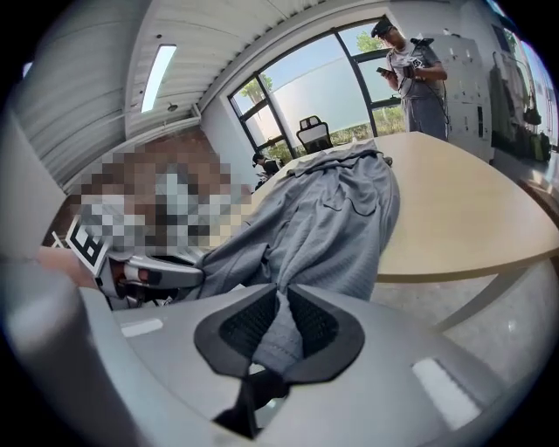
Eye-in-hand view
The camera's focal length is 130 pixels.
**Question:** Please tell me whether the surface at <308, 113> or the surface at <183, 129> is farther from the camera.
**Answer:** The surface at <183, 129> lies farther out.

**Question:** What's the range from the camera to the surface at <364, 113>?
**Answer:** About 5.4 feet.

**Question:** Is the surface at <304, 103> nearer to the camera than the surface at <193, 122>, or the other way round?
**Answer:** The closer one is the surface at <304, 103>.

